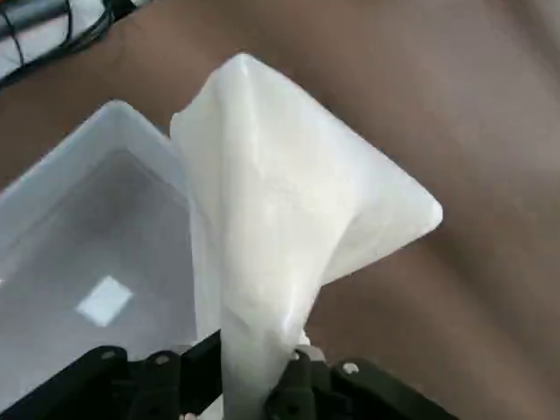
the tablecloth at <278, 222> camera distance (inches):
5.5
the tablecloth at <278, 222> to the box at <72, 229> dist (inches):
13.3
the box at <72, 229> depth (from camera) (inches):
15.2
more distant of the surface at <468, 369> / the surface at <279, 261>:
surface at <468, 369>
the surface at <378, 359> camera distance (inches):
19.3
